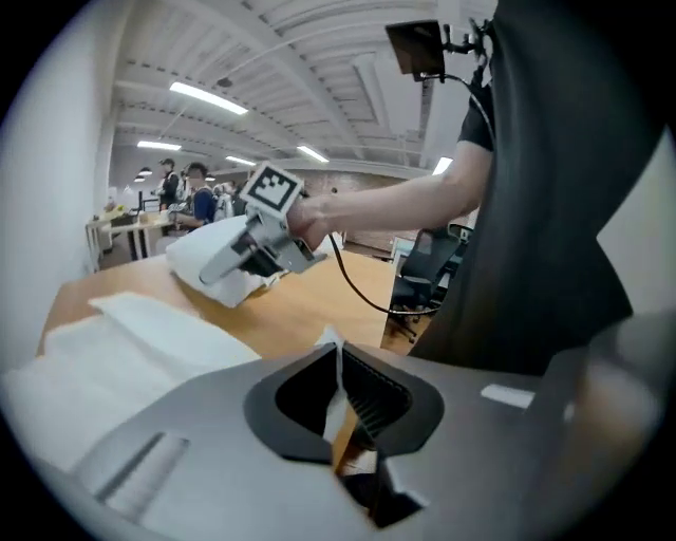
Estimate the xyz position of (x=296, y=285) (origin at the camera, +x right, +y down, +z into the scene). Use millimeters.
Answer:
(-122, 57, 487)

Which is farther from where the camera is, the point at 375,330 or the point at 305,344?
the point at 375,330

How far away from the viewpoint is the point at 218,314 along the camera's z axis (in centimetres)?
30.7

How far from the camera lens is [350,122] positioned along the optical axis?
263.0 cm

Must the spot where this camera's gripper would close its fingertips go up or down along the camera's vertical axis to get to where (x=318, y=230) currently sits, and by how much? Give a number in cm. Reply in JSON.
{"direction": "up", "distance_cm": 11.1}

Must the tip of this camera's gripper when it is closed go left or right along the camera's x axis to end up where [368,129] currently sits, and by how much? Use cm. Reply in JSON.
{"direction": "right", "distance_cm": 71.2}

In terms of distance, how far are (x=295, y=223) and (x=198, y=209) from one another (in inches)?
66.13

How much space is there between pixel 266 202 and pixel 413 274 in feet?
5.36

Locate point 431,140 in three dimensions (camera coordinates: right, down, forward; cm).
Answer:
(169.1, -224.9, 209.3)

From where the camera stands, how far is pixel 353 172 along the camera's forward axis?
460.5cm

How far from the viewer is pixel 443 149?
2667 millimetres

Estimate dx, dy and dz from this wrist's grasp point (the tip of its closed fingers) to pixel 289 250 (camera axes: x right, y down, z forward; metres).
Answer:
(-0.073, -0.077, 0.111)

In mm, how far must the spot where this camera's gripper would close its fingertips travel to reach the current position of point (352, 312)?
304

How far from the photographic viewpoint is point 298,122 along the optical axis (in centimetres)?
284.7

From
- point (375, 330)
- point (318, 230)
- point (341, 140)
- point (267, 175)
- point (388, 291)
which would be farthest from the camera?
point (341, 140)

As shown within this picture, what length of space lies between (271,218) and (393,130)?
10.547 ft

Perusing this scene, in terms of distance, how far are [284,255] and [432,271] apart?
151.0 centimetres

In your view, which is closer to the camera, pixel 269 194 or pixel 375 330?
pixel 269 194

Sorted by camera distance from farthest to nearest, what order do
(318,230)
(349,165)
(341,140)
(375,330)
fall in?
(349,165), (341,140), (375,330), (318,230)

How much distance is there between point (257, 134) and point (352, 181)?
3.21 meters

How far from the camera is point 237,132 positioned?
3215 millimetres

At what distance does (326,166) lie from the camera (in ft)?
15.13

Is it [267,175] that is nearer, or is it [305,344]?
[267,175]

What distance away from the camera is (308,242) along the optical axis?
24.3 centimetres

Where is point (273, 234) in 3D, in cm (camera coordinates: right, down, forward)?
(-8.3, -4.5, 20.1)

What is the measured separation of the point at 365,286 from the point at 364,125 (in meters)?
3.76

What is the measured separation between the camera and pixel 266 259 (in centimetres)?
23.6
